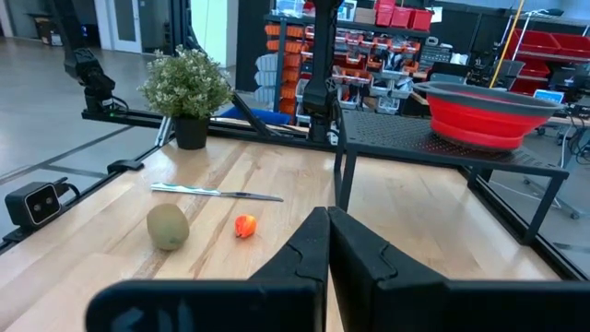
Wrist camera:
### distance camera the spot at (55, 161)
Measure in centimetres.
Around 226.9 centimetres.

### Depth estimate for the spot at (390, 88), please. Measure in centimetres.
214.0 centimetres.

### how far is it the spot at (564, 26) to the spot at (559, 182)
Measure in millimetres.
It comes to 5111 millimetres.

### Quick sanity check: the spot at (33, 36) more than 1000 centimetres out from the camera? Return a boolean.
False

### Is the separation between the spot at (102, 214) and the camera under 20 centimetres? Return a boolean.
False

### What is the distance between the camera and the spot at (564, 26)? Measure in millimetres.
Looks like 3935 millimetres.

